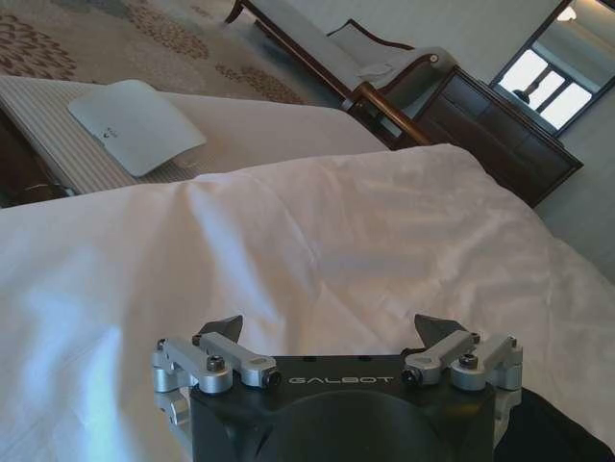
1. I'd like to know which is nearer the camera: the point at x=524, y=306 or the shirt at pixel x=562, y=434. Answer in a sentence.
The shirt at pixel x=562, y=434 is the nearer one.
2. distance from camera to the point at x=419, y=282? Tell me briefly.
Roughly 20.5 inches from the viewpoint.
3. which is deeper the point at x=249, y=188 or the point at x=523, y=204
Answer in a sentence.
My answer is the point at x=523, y=204.
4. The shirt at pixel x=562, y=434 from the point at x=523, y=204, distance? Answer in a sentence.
It comes to 47.4 inches.
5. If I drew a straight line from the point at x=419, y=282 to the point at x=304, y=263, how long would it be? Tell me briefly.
Straight line: 8.1 inches.
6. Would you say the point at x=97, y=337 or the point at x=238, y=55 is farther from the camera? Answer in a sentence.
I'd go with the point at x=238, y=55.
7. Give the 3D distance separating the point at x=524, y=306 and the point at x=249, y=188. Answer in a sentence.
I get 21.6 inches.
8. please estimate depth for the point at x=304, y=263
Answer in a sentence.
I'd estimate 15.4 inches.
